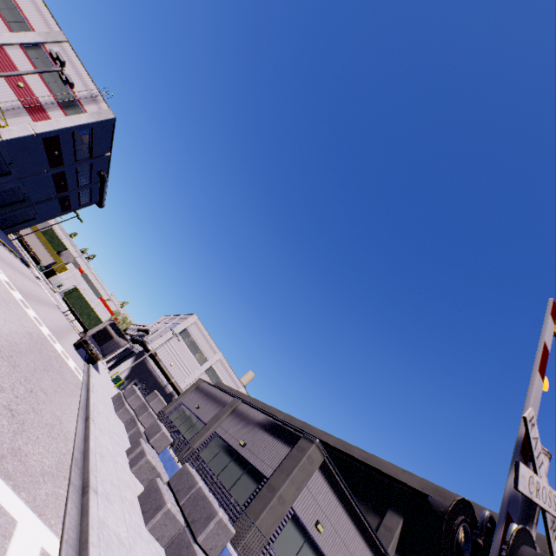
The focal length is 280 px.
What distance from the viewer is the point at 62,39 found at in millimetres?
27781

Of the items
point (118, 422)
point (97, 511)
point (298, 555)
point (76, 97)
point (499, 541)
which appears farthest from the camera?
point (76, 97)

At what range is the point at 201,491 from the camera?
1027 centimetres

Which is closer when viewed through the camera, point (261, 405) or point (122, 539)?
point (122, 539)

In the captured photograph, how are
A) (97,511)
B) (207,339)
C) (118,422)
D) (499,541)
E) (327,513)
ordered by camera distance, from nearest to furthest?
(499,541) → (97,511) → (327,513) → (118,422) → (207,339)

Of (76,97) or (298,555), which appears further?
(76,97)

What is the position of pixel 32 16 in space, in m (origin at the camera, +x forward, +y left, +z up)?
(26.83, 23.68, 25.19)

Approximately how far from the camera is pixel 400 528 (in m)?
15.2

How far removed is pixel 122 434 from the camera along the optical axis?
16047 mm

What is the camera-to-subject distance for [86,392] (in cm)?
1641

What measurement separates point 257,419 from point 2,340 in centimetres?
1283

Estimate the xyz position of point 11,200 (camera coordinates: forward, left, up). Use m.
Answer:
(34.97, 33.49, 9.78)

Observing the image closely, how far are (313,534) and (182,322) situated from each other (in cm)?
3900

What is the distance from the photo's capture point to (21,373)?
29.4ft

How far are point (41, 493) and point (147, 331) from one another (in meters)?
54.6

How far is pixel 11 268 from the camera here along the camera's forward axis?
2439 centimetres

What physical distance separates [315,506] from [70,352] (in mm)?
21346

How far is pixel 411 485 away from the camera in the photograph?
1633 cm

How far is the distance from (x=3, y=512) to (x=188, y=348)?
44.5 m

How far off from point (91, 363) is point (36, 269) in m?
47.1

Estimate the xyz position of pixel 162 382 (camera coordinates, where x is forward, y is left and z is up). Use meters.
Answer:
(43.75, 18.25, -16.47)

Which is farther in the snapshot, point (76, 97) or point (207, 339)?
point (207, 339)

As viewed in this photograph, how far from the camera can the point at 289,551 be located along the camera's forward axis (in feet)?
38.8
